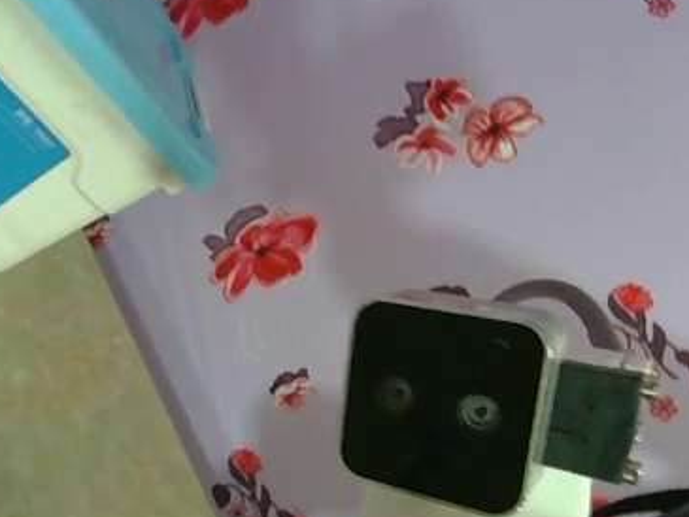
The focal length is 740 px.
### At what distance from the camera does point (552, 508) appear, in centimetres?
16.5

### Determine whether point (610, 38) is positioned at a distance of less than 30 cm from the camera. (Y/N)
N

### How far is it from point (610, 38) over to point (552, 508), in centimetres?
61.3

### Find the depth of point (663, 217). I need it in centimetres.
66.7

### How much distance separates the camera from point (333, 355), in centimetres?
70.4

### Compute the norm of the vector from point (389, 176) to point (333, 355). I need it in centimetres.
17.7

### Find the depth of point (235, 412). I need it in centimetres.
71.4

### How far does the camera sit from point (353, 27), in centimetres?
74.8

